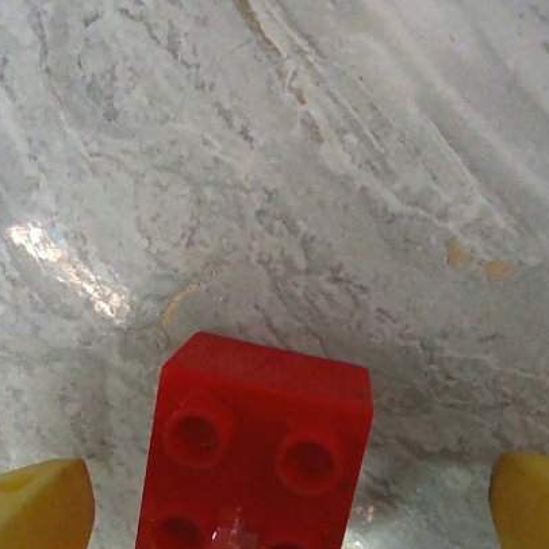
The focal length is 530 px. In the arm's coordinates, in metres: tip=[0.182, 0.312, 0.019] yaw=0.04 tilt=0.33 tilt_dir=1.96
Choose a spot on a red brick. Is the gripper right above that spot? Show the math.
Red brick: at (253, 478)
Spot straight below the gripper: (294, 481)
Offset right in the image ≈ -0.005 m
Offset up in the image ≈ 0.009 m
Image right, in the arm's axes = (cos(yaw), sin(yaw)) = (cos(0.04), sin(0.04)) = (0.999, 0.040)
Image up, in the arm's axes = (-sin(yaw), cos(yaw)) = (-0.040, 0.999)
Move = offset right × image right + offset up × image up = -0.005 × (0.999, 0.040) + 0.009 × (-0.040, 0.999) = (-0.005, 0.009) m
Target = tip + move = (0.182, 0.312) + (-0.005, 0.009) = (0.177, 0.321) m
Length of the move = √((-0.005)² + 0.009²) = 0.010 m
Lined up (within 0.02 m)? 0.010 < 0.02, so yes
